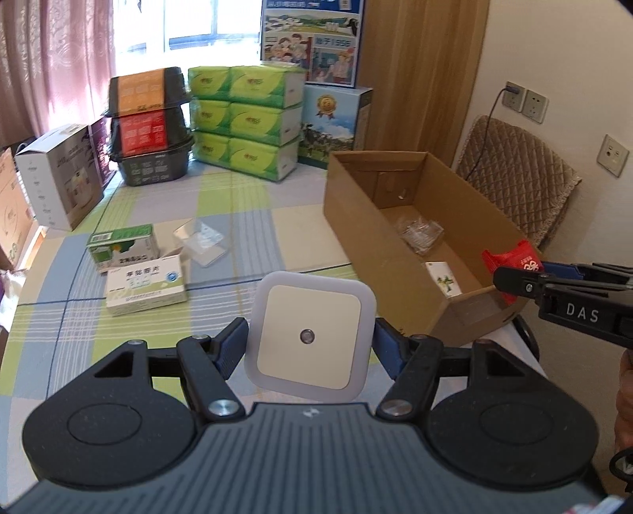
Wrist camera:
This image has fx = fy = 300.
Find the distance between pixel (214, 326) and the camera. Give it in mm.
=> ~361 mm.
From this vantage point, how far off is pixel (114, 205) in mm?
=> ~535 mm.
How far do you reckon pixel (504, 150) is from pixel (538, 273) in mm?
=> ~806 mm.
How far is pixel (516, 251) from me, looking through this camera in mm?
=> ~189 mm.
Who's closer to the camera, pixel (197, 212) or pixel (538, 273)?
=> Pixel (538, 273).
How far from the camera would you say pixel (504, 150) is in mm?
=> ~727 mm.
